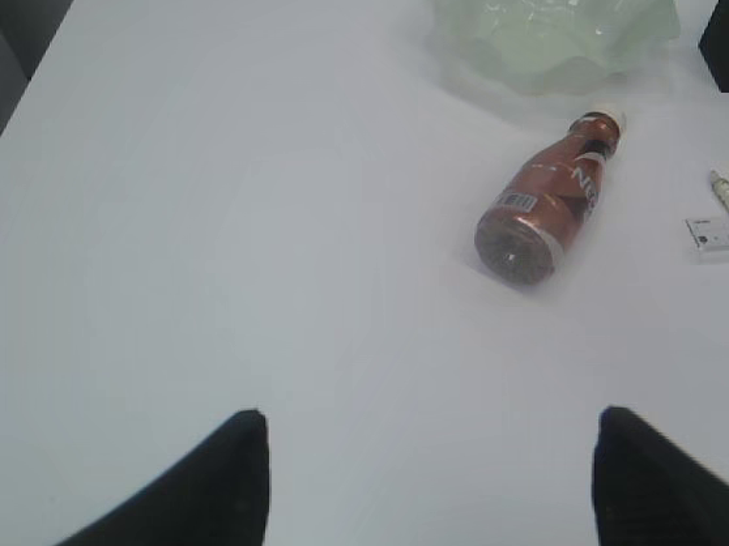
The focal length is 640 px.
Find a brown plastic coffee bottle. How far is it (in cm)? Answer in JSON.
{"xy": [536, 218], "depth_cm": 38.5}
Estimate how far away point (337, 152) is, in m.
0.50
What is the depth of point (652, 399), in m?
0.38
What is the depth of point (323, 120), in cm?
51.7
